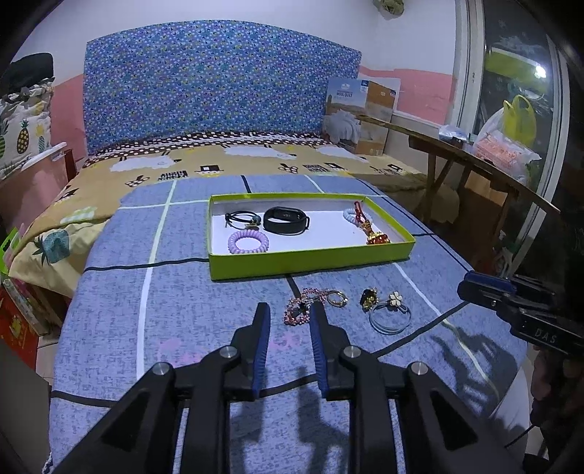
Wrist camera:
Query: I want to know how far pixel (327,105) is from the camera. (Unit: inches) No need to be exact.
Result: Approximately 54 in.
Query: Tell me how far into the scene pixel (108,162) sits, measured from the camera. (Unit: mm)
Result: Roughly 777 mm.
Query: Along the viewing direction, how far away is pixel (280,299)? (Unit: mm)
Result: Depth: 221 mm.
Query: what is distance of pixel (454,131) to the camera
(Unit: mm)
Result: 689 mm, roughly.
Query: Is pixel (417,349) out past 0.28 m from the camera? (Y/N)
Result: N
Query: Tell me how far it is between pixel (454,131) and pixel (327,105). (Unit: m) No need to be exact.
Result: I get 0.98 m.
